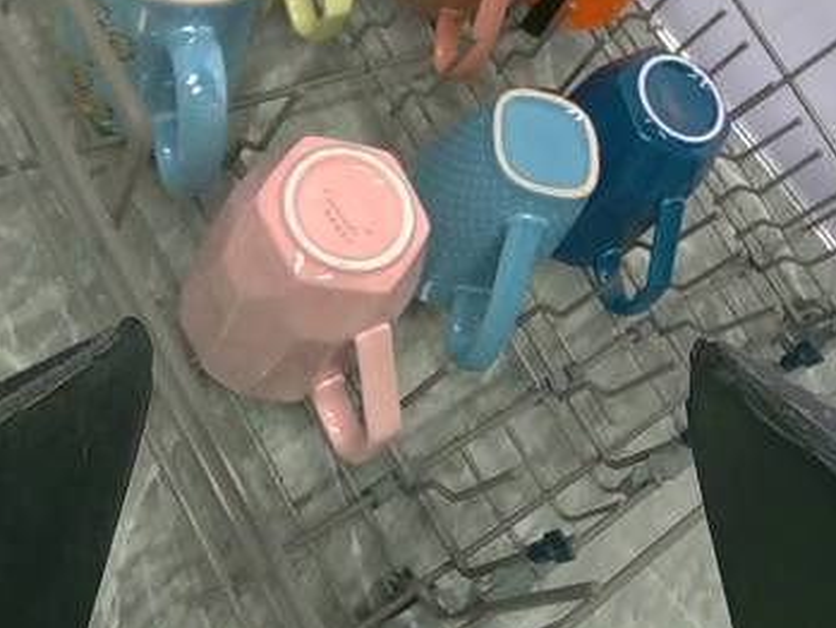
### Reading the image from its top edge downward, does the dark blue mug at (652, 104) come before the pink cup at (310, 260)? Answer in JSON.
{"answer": "yes"}

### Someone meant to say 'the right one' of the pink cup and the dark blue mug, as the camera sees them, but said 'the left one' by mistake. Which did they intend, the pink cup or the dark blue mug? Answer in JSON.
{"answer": "the dark blue mug"}

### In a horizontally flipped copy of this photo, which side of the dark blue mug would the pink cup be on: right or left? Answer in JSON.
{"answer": "right"}

